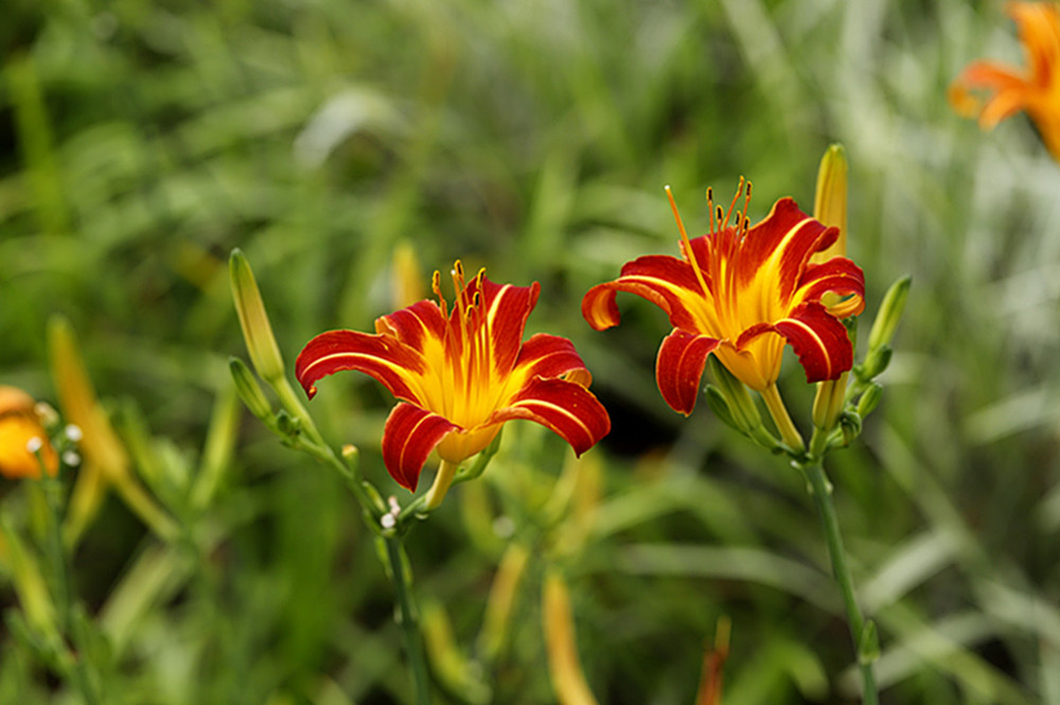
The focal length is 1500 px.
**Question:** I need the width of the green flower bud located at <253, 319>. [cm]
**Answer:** 1.1cm

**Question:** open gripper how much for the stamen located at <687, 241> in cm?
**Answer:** 0.2cm

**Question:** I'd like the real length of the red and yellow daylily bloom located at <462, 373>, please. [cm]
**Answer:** 10.5cm

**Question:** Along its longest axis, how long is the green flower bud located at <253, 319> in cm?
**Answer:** 5.4cm

